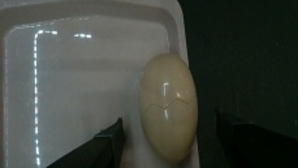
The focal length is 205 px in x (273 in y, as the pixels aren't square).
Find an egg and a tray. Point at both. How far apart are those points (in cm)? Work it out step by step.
Egg: at (168, 106), depth ≈ 14.7 cm
Tray: at (65, 42), depth ≈ 16.8 cm
Difference across the image ≈ 9.3 cm
Depth difference = 16.8 - 14.7 = 2.1 cm
Straight-line distance = sqrt(difference across the image^2 + depth difference^2) = sqrt(9.3^2 + 2.1^2) = 9.5 cm
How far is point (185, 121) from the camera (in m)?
0.15
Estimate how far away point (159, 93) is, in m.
0.15
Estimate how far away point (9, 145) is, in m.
0.15
